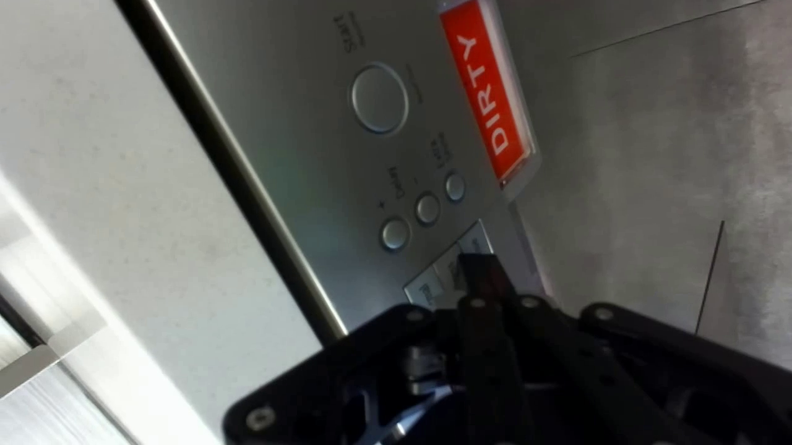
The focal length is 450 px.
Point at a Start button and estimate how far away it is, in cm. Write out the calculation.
Location: (378, 99)
Opposite edges: (367, 65), (392, 133)
Span in the image = √((392 − 367)² + (133 − 65)²) = 72 px
Actual span ≈ 2.2 cm
Depth = focal length × actual span ÷ span in the image = 450 × 2.2 ÷ 72 = 13.8 cm
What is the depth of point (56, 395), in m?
0.482
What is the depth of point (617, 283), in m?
1.012
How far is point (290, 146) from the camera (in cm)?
12.9
